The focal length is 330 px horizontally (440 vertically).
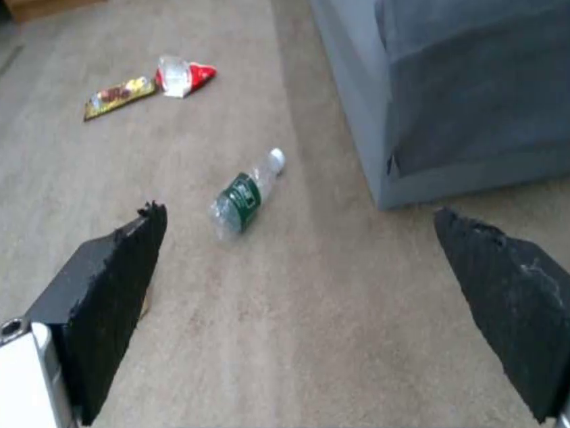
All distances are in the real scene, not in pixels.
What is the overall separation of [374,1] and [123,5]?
129.1 centimetres

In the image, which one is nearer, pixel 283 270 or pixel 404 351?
pixel 404 351

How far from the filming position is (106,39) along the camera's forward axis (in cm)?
115.5

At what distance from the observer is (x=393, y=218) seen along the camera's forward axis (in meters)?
0.57

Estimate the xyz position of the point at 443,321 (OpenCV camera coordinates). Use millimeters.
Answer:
(220, 112, 462)

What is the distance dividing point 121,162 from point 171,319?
0.38 meters

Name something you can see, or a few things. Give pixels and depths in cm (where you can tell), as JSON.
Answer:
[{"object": "yellow-brown wrapper", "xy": [120, 96], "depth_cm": 89.4}, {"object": "red-and-white packet", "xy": [184, 78], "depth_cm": 86.6}, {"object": "clear bottle", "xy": [244, 195]}]

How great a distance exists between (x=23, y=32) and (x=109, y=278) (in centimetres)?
169.7

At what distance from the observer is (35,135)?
872 mm

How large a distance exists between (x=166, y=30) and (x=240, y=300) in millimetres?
901

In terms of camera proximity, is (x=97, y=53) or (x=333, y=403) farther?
(x=97, y=53)

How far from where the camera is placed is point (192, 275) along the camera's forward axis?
558mm

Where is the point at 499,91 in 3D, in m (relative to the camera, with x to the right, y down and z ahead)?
(0.247, -0.106, 0.385)

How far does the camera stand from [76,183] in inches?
28.99

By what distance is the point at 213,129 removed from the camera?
30.50 inches

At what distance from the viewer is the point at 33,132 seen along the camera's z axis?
34.72 inches

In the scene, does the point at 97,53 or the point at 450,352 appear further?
the point at 97,53

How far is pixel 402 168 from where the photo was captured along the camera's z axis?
17.20 inches
